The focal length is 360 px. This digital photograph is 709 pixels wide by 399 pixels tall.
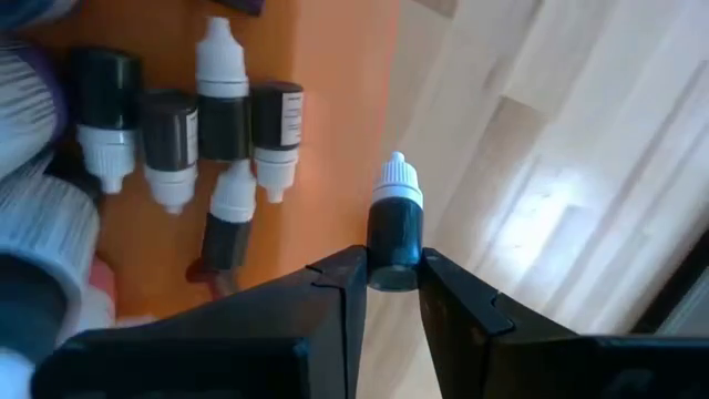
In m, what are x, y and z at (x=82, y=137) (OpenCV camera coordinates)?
(-0.091, -0.020, 0.115)

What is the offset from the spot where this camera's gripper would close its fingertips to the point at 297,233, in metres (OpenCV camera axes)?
(-0.041, -0.002, 0.062)

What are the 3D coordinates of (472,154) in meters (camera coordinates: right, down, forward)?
(0.058, -0.023, 0.188)

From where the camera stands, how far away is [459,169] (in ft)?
0.62

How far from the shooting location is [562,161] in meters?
0.21

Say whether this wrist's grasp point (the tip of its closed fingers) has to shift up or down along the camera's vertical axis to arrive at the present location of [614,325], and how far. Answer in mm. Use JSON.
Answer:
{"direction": "down", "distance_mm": 100}

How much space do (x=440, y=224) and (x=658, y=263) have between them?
248 mm

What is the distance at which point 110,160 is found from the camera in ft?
0.39

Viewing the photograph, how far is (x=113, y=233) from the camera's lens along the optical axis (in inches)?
5.56

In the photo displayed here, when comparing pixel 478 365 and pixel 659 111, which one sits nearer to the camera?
pixel 478 365

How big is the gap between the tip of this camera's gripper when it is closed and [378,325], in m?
0.12

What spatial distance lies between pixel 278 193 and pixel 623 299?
0.33 metres

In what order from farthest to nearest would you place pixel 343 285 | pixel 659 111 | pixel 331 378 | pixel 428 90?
1. pixel 659 111
2. pixel 428 90
3. pixel 343 285
4. pixel 331 378

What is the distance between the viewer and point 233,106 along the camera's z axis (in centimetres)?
12.1

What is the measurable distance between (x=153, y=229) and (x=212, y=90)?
6.7cm

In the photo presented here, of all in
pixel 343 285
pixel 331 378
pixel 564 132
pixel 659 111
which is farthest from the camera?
pixel 659 111

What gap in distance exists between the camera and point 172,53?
0.403 ft

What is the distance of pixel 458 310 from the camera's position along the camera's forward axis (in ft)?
0.23

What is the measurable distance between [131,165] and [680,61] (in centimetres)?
29.4

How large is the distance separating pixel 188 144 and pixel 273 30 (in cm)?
5.2

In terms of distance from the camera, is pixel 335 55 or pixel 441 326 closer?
pixel 441 326

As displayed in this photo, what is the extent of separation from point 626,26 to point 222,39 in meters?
0.20

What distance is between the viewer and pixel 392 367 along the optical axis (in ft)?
0.80

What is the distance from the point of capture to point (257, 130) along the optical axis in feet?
0.43

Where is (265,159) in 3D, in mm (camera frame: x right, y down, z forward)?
(-36, -15, 134)

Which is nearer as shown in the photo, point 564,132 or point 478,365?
point 478,365

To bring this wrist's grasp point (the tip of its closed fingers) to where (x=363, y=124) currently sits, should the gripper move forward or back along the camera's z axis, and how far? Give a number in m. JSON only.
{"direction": "forward", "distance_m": 0.050}
